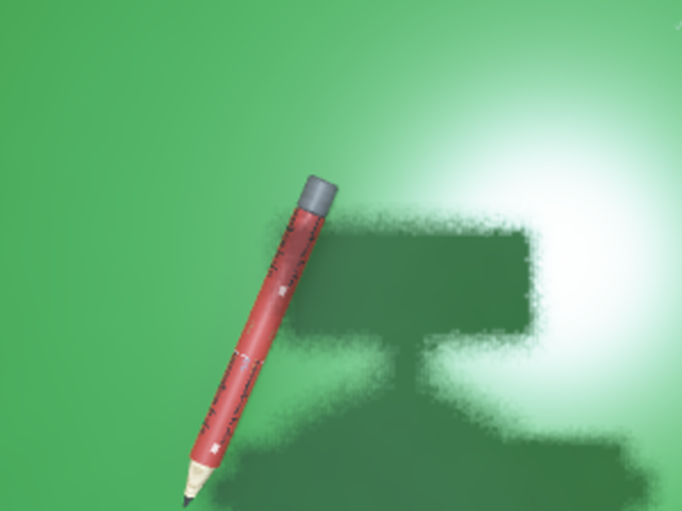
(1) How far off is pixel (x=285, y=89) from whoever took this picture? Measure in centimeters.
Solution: 38.6 cm
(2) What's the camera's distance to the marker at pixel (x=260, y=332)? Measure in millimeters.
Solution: 374 mm
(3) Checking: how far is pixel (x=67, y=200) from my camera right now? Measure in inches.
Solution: 15.7 in
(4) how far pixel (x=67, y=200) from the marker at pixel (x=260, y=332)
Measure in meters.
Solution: 0.091 m
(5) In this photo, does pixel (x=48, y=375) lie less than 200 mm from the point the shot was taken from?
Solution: No
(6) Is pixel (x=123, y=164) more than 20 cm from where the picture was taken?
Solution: Yes
